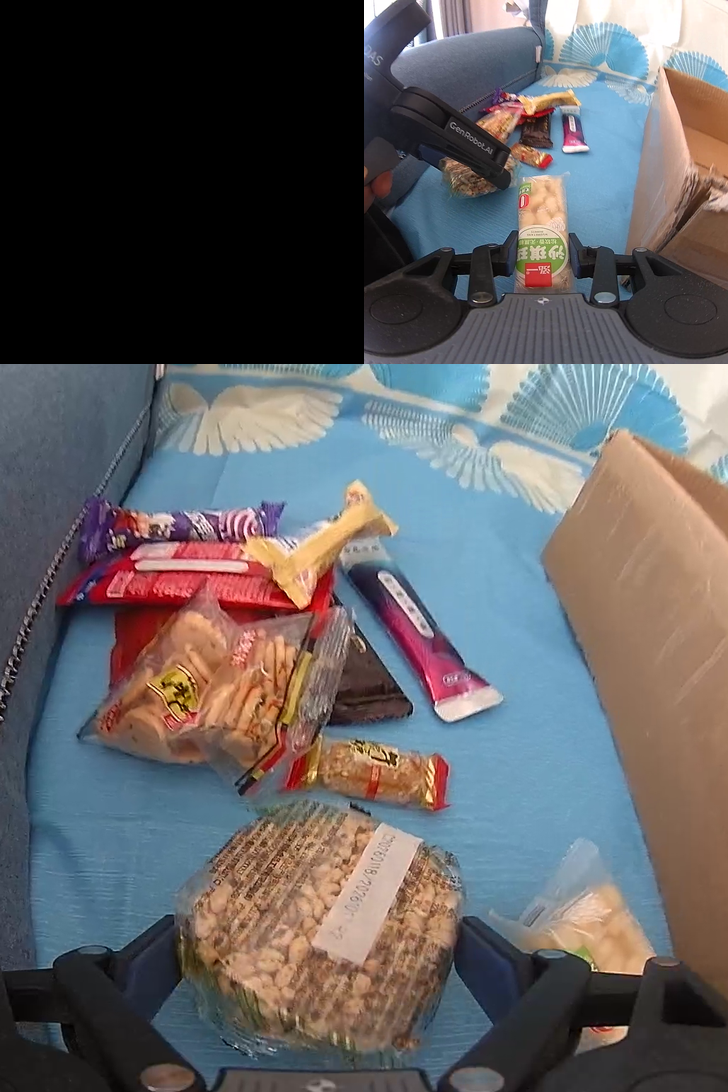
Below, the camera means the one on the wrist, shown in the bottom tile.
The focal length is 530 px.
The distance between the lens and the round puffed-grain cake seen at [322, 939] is 12.8 cm.
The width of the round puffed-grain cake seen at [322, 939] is 7.2 cm.
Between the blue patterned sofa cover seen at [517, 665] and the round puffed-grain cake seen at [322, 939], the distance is 22.2 cm.
